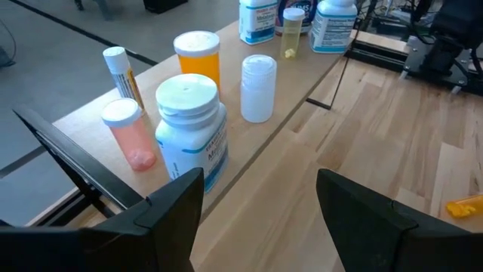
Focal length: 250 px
How far is the small all-white bottle at x=257, y=89 from where the fingertips are? Measure in inches. Round it.
5

can u tell if the pink bottle at x=130, y=135 is left or right of gripper
left

how far the orange bottle at x=198, y=55 from gripper fingers
Measure in inches. Round it.
7

Does reaching the thin tube mean moving the hand left or right?
left

Forward gap along the gripper's pointing direction between gripper tips and the thin tube? Measure in inches. Round it.
5

What advance is still needed to bring the fingertips level with the big white bottle at x=192, y=129? Measure in inches. Round it.
2

